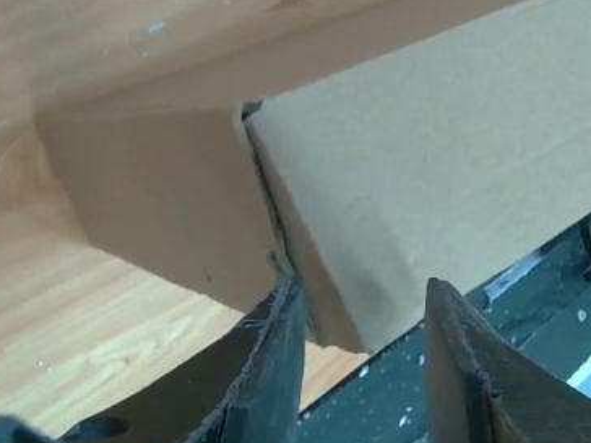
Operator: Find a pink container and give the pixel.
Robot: Not visible.
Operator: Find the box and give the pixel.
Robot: 513,120
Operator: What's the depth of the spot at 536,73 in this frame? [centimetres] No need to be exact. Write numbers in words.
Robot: Eighteen centimetres.
